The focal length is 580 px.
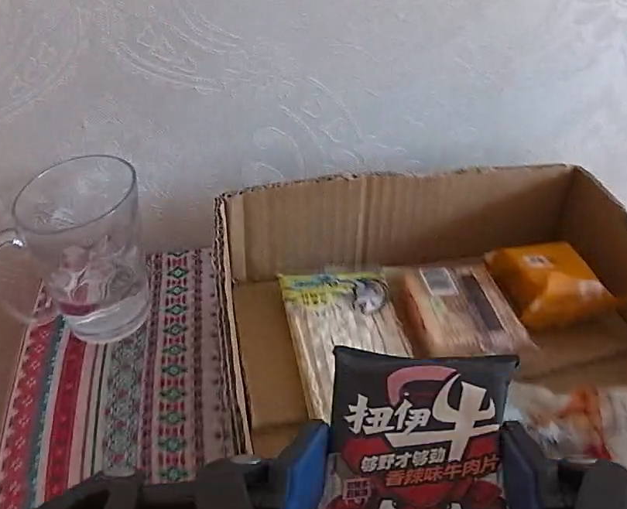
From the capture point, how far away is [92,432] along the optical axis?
301 mm

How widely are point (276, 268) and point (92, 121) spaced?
156 mm

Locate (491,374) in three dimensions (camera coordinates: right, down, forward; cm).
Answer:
(4.6, 3.1, 14.3)

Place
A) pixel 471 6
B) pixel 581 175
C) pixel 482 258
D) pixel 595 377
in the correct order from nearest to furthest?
pixel 595 377 < pixel 471 6 < pixel 581 175 < pixel 482 258

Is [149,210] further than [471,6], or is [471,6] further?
[149,210]

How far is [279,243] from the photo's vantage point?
1.192 feet

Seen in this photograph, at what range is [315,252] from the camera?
372 millimetres

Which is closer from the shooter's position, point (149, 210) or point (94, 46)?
point (94, 46)

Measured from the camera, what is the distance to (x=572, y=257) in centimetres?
34.6

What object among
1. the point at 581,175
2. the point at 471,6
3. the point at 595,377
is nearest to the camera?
the point at 595,377

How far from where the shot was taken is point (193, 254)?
41.3 cm

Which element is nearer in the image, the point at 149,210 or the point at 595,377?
the point at 595,377

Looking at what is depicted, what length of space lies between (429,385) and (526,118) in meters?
0.307

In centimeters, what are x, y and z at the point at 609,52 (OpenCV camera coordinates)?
(20.8, -15.2, 36.2)

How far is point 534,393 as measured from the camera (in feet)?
0.897

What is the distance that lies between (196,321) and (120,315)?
50 mm

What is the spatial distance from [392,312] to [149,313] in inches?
6.39

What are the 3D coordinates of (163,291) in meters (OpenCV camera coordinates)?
(-0.104, 0.024, 0.390)

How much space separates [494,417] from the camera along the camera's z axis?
135 mm

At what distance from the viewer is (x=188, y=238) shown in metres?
0.414

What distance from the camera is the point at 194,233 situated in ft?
1.353

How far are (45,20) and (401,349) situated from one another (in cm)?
28.8

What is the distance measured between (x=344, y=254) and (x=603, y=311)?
0.560 ft
